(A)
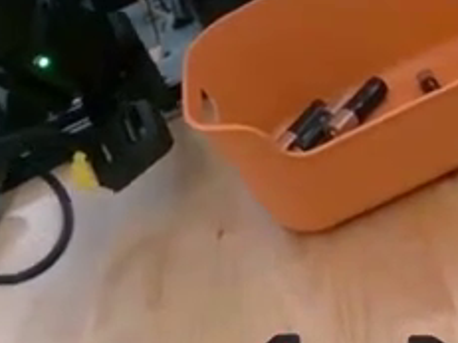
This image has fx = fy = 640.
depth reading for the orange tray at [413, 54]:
394 millimeters
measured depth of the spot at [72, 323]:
360 millimeters
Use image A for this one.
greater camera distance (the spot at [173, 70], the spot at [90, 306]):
the spot at [173, 70]
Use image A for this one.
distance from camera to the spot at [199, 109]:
334 millimeters
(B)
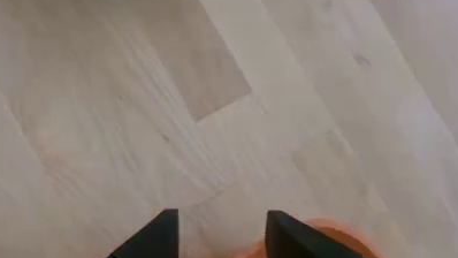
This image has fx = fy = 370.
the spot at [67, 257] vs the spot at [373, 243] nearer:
the spot at [67, 257]
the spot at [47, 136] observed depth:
203 millimeters
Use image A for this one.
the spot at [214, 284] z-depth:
324 millimeters
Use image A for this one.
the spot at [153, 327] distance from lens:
321 millimeters
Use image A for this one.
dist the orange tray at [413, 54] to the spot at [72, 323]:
255 millimeters
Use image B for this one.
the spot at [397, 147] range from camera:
297 millimeters
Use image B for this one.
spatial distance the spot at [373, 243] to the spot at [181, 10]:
208 millimeters
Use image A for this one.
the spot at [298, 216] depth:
306 millimeters
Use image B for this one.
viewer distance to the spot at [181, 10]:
261 millimeters
